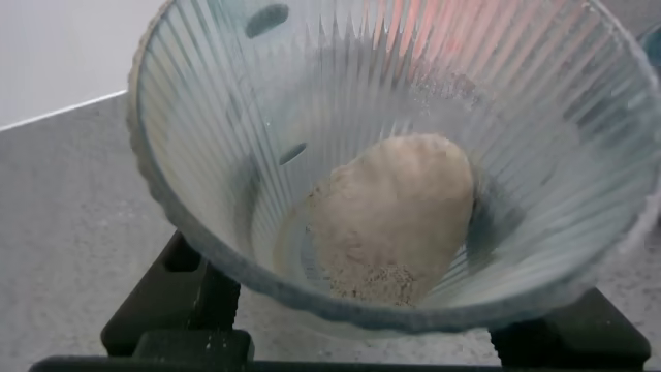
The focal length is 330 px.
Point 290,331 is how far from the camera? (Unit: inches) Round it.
Around 11 inches.
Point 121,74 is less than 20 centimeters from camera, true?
Nope.
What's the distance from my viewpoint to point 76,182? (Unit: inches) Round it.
Around 16 inches.
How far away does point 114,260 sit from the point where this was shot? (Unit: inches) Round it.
Around 14 inches.
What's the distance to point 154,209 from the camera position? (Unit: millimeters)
Around 368 millimeters.
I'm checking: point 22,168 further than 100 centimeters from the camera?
Nope.
